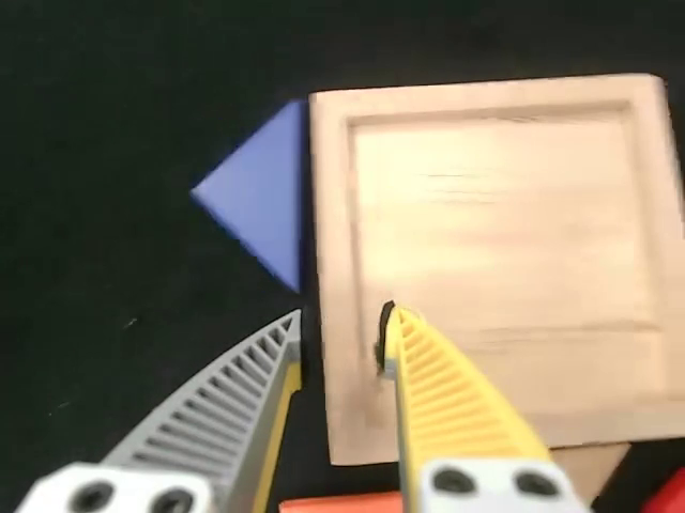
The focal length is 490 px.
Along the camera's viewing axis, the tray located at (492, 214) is 17 centimetres out.
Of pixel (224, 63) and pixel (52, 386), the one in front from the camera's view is pixel (52, 386).
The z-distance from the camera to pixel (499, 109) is 17 centimetres.
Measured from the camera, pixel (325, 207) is 16 centimetres away.
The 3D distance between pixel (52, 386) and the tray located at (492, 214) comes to 15 centimetres.
